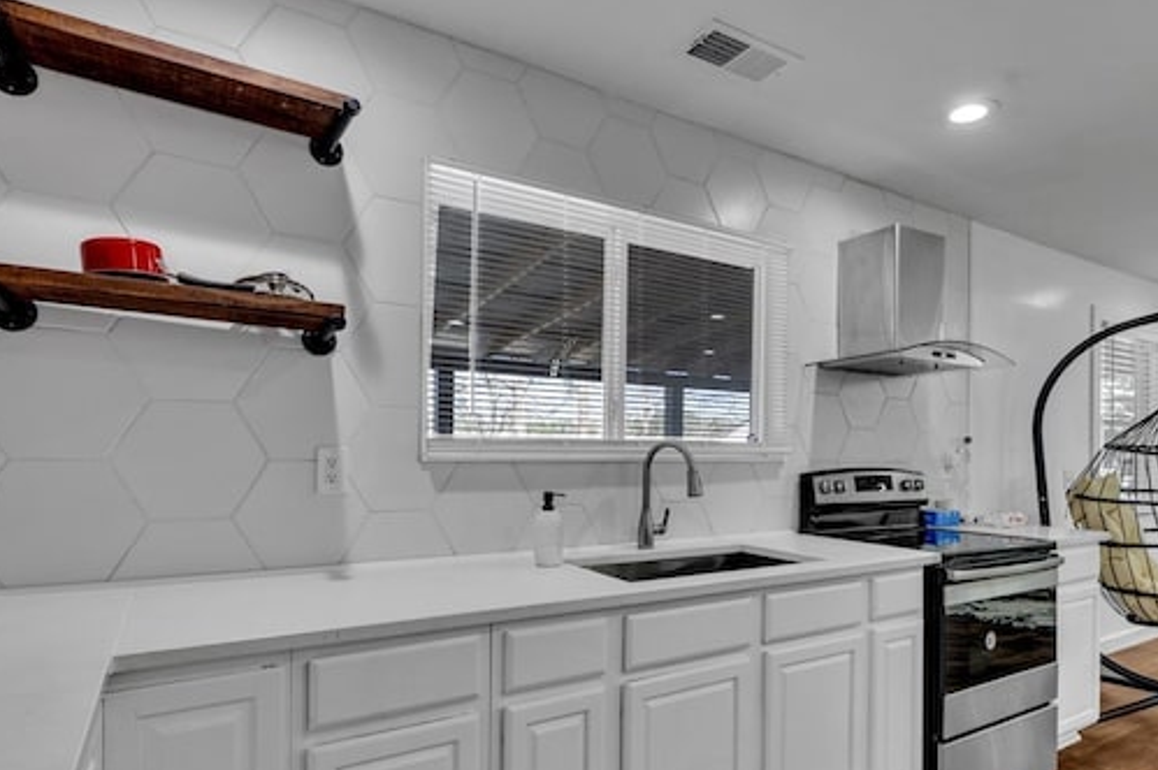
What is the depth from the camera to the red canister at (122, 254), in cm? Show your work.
Edge pixels: (79, 252), (164, 259)
Actual span across the line of sight ≈ 18.0 cm
Span in pixels = √((164 - 79)² + (259 - 252)²) = 85 px
Focal length ≈ 720 px
Depth = focal length · actual span / span in pixels = 720 · 18.0 / 85 = 152.5 cm
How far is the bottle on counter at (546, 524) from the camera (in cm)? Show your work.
Edge pixels: (549, 490), (548, 567)
Actual span across the line of sight ≈ 22.5 cm
Span in pixels = √((549 - 548)² + (567 - 490)²) = 77 px
Depth = focal length · actual span / span in pixels = 720 · 22.5 / 77 = 210.4 cm
